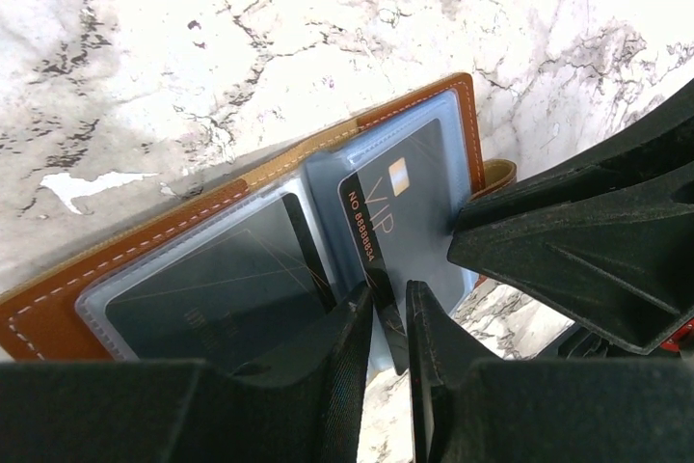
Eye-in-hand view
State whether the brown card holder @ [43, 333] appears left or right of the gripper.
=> left
